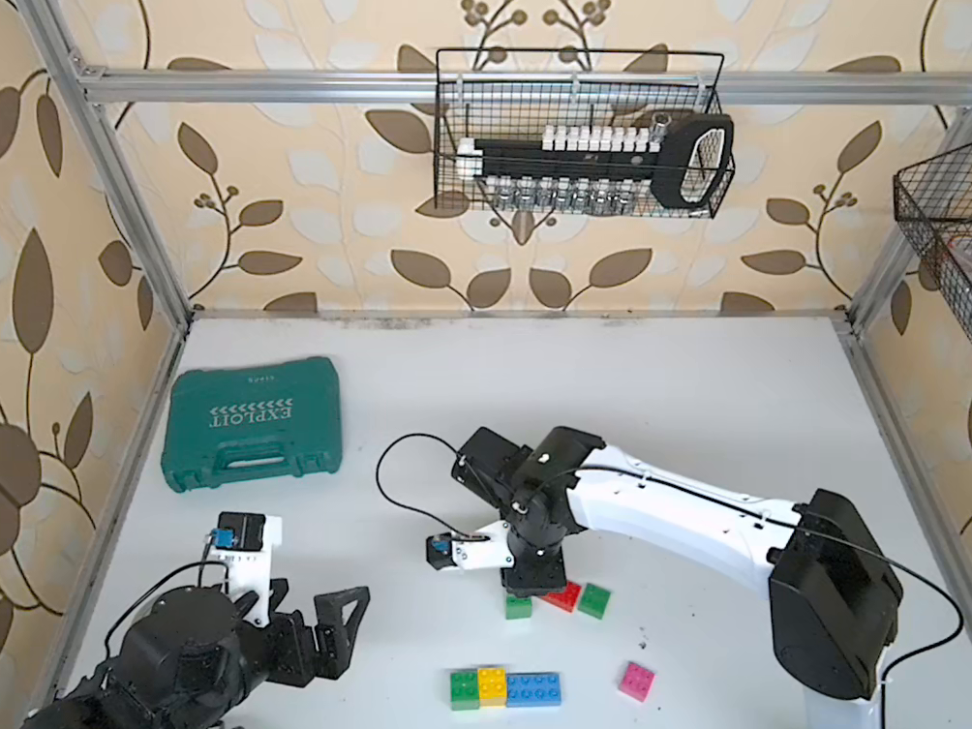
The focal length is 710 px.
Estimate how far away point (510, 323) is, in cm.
123.0
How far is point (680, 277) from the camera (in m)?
1.21
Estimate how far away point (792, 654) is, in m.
0.52
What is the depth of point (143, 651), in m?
0.46
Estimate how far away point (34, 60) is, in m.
0.89
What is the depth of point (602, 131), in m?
0.82
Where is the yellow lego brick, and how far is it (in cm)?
(493, 681), 81.3 cm
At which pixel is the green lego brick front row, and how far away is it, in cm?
(464, 685), 81.3 cm
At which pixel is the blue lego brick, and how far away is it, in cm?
(521, 688), 82.7 cm
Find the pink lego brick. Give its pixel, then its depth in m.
(636, 682), 0.832 m
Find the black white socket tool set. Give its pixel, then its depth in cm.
(682, 161), 84.8 cm
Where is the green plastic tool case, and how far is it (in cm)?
(284, 419), 103.4 cm
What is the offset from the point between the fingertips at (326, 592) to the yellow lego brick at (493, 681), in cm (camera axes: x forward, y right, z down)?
12.8, 16.3, 13.8
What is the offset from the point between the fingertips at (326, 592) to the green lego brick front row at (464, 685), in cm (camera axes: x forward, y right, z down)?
12.9, 13.0, 14.3
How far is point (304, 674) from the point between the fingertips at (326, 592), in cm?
11.2
